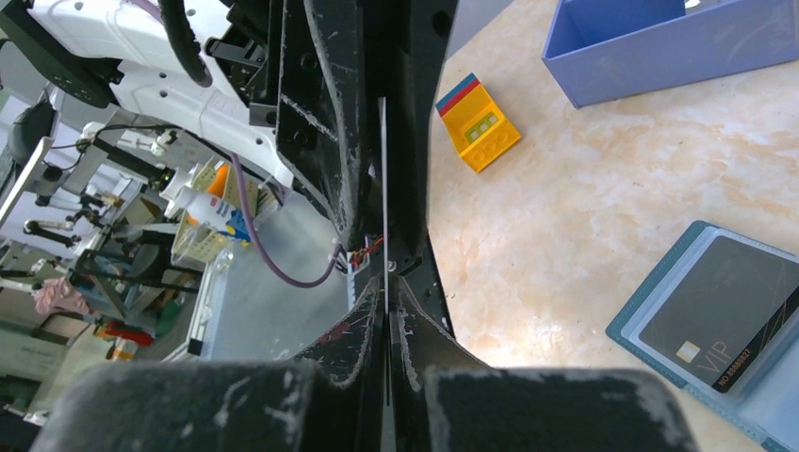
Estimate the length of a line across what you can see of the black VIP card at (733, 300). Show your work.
True size ~ 8.5 cm
Endpoints: (682, 366), (771, 253)
Apparent size = sqrt((771 - 682)**2 + (366 - 253)**2) = 144 px
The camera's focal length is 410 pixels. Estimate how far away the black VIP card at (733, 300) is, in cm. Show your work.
Distance = focal length * true size / apparent size = 410 * 8.5 / 144 = 24.2 cm
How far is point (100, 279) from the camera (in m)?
3.044
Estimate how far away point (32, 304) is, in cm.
342.1
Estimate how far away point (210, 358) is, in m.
0.701
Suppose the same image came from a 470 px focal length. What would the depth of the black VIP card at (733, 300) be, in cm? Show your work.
Distance = focal length * true size / apparent size = 470 * 8.5 / 144 = 27.7 cm
